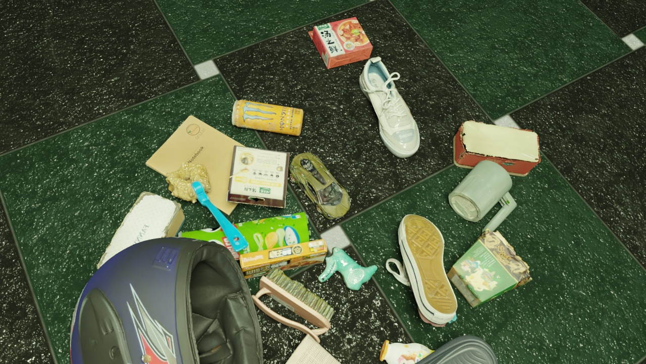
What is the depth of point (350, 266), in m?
0.853
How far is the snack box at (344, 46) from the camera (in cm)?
111.9
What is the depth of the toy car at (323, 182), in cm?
93.9
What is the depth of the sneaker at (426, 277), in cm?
85.2
